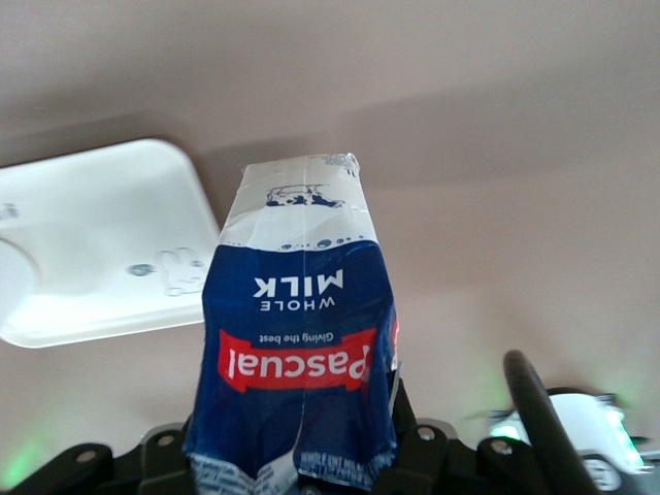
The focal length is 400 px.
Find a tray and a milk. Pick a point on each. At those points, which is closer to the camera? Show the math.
Tray: pixel (104, 236), depth ≈ 40.9 cm
Milk: pixel (300, 330), depth ≈ 13.3 cm
Compare the depths: 13.3 < 40.9
Answer: milk
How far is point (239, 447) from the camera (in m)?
0.107
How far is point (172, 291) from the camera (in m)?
0.455
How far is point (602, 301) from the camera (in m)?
0.486
